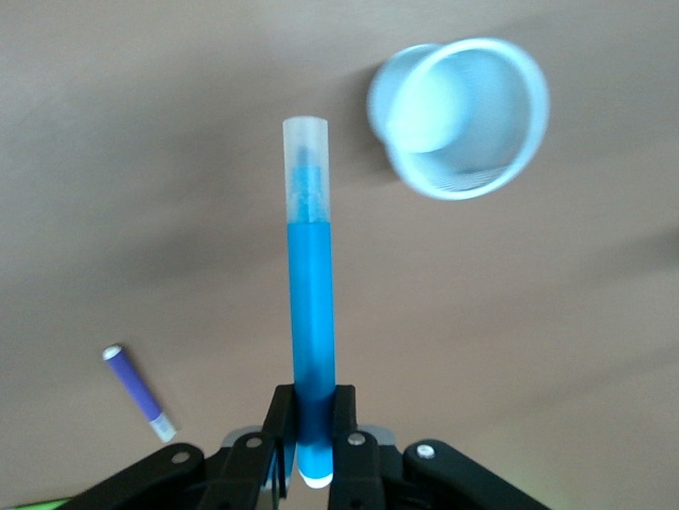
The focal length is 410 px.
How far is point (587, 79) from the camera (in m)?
0.321
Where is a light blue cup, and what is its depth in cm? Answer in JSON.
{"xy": [459, 118], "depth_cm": 32.2}
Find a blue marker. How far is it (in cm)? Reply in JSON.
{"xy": [310, 288], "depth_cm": 13.7}
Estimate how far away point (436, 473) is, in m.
0.100
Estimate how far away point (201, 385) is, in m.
0.439
